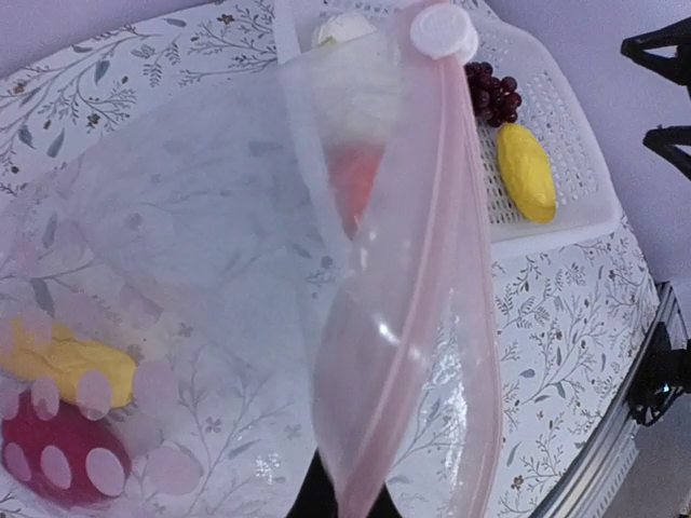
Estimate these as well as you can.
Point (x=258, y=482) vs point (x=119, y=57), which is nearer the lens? Point (x=258, y=482).
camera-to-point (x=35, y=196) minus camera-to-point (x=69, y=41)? -38 millimeters.
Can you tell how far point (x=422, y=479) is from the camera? 285 millimeters.
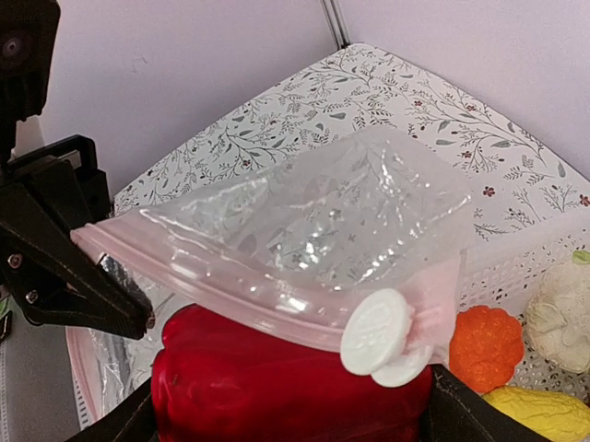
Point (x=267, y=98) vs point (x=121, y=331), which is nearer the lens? Point (x=121, y=331).
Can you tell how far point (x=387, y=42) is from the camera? 589 millimeters.
